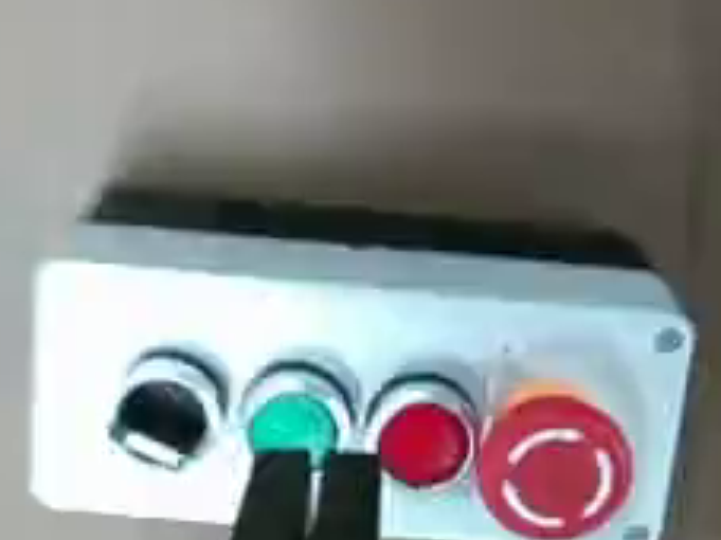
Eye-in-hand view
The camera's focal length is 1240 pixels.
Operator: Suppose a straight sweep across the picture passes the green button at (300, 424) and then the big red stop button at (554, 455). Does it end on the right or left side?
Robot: right
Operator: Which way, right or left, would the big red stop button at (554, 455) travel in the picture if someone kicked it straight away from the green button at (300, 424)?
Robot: right
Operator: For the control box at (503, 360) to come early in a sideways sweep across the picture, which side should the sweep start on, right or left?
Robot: right
